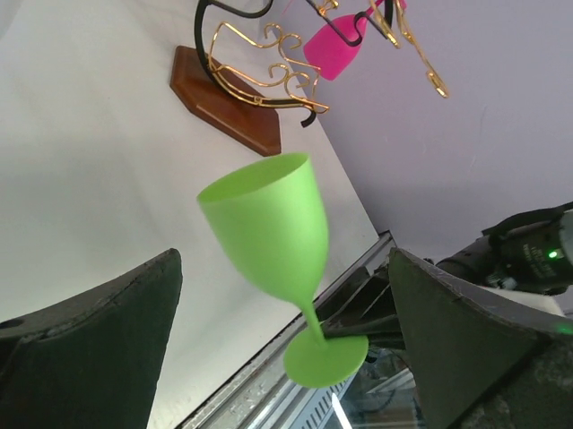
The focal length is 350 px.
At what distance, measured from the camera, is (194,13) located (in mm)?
609

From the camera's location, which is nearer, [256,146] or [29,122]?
[29,122]

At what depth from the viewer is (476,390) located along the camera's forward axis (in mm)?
80

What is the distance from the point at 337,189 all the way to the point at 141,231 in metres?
0.47

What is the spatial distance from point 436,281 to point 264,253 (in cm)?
13.4

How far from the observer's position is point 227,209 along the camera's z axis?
213 millimetres

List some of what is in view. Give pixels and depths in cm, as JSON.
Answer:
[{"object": "green light", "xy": [553, 254], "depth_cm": 27.8}]

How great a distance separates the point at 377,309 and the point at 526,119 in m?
0.58

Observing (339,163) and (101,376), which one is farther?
(339,163)

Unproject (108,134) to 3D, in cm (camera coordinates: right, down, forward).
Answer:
(-19.6, -8.8, 38.5)

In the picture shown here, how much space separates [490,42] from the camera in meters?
0.66

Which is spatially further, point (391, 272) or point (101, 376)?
point (391, 272)

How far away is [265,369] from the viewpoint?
0.41 meters

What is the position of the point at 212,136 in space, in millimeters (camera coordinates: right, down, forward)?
(-108, -115, 515)

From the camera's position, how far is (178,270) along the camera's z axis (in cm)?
14.5

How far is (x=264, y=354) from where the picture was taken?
42.3cm

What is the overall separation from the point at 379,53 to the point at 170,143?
0.55 metres

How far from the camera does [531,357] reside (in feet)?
0.20
